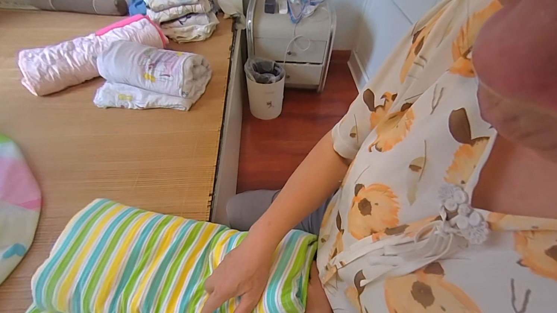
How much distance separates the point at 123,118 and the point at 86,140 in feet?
0.431

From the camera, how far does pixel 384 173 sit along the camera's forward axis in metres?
0.266

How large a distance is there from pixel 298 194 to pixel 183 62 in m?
0.727

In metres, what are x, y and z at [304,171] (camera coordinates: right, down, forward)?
(0.041, 0.023, 0.389)

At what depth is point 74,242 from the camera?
19.17 inches

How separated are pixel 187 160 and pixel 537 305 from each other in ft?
2.417

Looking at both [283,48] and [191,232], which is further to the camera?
[283,48]

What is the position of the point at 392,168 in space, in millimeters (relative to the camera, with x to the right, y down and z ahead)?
(119, 13, 260)

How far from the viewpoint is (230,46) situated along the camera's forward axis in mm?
1223

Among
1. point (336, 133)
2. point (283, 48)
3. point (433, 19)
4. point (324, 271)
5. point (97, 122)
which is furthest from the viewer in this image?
point (283, 48)

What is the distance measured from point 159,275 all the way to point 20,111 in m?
0.901

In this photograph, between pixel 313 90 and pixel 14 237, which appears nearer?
pixel 14 237

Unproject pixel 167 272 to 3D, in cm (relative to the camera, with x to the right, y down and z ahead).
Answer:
(-20.3, 21.4, 45.5)

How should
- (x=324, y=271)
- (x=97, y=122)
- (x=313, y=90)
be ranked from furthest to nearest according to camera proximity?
1. (x=313, y=90)
2. (x=97, y=122)
3. (x=324, y=271)

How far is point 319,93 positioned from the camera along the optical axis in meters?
1.618

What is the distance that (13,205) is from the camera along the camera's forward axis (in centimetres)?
60.1

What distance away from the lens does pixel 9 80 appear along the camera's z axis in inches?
38.96

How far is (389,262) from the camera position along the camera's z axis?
0.780 feet

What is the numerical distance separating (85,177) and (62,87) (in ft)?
1.619

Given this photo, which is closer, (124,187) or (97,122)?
(124,187)

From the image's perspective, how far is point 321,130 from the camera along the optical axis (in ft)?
4.692

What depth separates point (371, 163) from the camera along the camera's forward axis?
287mm

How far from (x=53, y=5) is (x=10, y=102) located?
79.9 cm
